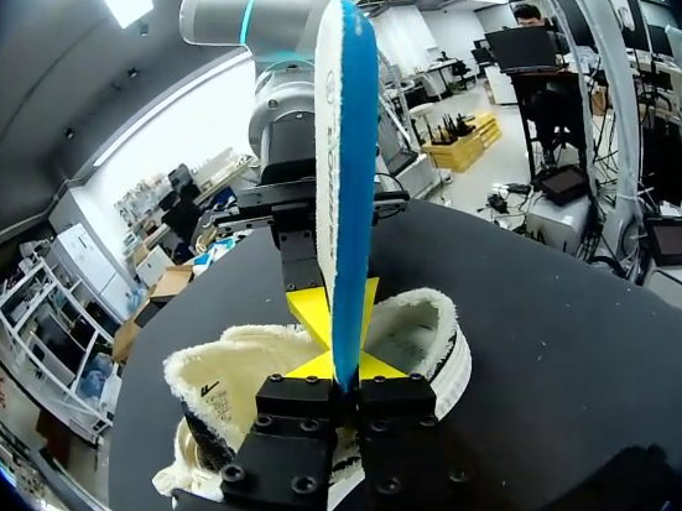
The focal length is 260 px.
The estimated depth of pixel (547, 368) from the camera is 11.6 cm.
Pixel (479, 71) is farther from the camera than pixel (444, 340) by 440.8 cm.
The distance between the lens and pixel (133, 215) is 362.4 cm.
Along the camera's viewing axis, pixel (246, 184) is 418.5 cm out.
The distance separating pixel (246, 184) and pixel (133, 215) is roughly 230.2 cm.
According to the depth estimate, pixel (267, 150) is 17.3 cm from the camera.
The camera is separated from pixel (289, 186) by 16.9 cm.
